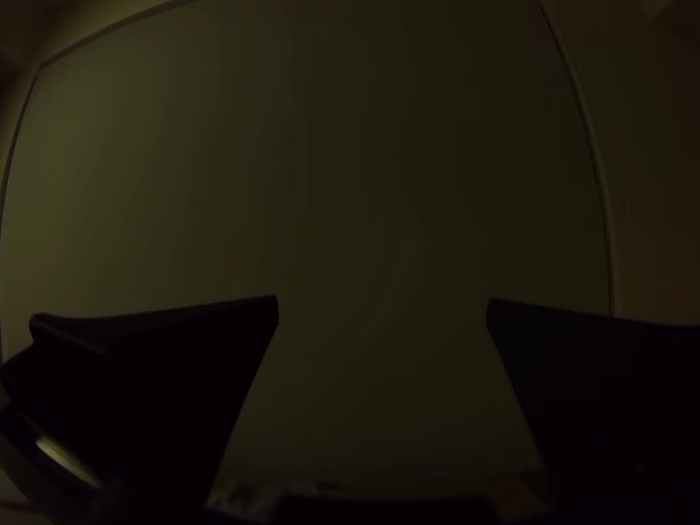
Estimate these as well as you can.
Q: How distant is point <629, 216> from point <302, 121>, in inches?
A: Around 28 inches, point to point.
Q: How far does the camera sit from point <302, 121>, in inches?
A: That's 24 inches.
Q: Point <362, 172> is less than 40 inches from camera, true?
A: Yes.
